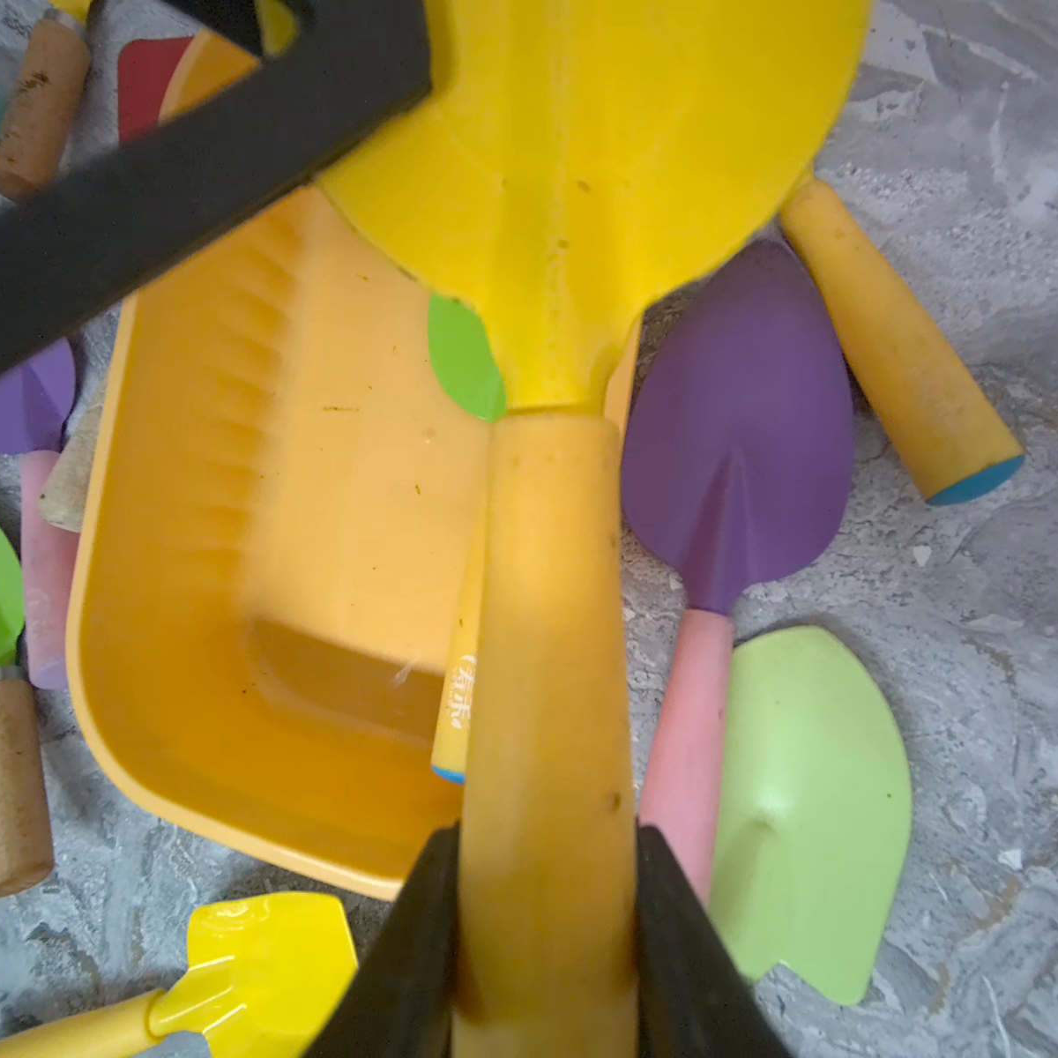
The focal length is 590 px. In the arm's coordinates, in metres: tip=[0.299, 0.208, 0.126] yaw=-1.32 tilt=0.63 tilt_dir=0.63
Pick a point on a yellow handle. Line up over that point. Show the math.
Yellow handle: pixel (545, 986)
Where the gripper would land: (553, 859)
Gap right in the picture ~ 0.006 m
Gap up in the picture ~ -0.001 m
Picture right, in the arm's axes = (cos(yaw), sin(yaw)) = (cos(-1.32), sin(-1.32)) = (0.248, -0.969)
Picture up, in the arm's axes = (-sin(yaw), cos(yaw)) = (0.969, 0.248)
Move = gap right * picture right + gap up * picture up = 0.006 * (0.248, -0.969) + (-0.001) * (0.969, 0.248) = (0.001, -0.006) m
Goal = tip + move = (0.299, 0.208) + (0.001, -0.006) = (0.300, 0.202) m
Distance to move = sqrt(0.001**2 + (-0.006)**2) = 0.006 m
Lined up to begin with (within 0.02 m)? 0.006 < 0.02, so yes
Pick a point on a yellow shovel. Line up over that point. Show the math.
Yellow shovel: pixel (615, 134)
Where the gripper would land: (553, 859)
Gap right in the picture ~ 0.012 m
Gap up in the picture ~ 0.101 m
Picture right, in the arm's axes = (cos(yaw), sin(yaw)) = (cos(-1.32), sin(-1.32)) = (0.248, -0.969)
Picture up, in the arm's axes = (-sin(yaw), cos(yaw)) = (0.969, 0.248)
Move = gap right * picture right + gap up * picture up = 0.012 * (0.248, -0.969) + 0.101 * (0.969, 0.248) = (0.101, 0.013) m
Goal = tip + move = (0.299, 0.208) + (0.101, 0.013) = (0.400, 0.221) m
Distance to move = sqrt(0.101**2 + 0.013**2) = 0.102 m
Lined up to begin with (within 0.02 m)? 0.102 >= 0.02, so no
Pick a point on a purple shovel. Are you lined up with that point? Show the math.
Purple shovel: pixel (739, 431)
Where the gripper would land: (553, 859)
Gap right in the picture ~ 0.035 m
Gap up in the picture ~ 0.091 m
Picture right, in the arm's axes = (cos(yaw), sin(yaw)) = (cos(-1.32), sin(-1.32)) = (0.248, -0.969)
Picture up, in the arm's axes = (-sin(yaw), cos(yaw)) = (0.969, 0.248)
Move = gap right * picture right + gap up * picture up = 0.035 * (0.248, -0.969) + 0.091 * (0.969, 0.248) = (0.097, -0.011) m
Goal = tip + move = (0.299, 0.208) + (0.097, -0.011) = (0.396, 0.197) m
Distance to move = sqrt(0.097**2 + (-0.011)**2) = 0.098 m
Lined up (within 0.02 m)? 0.098 >= 0.02, so no
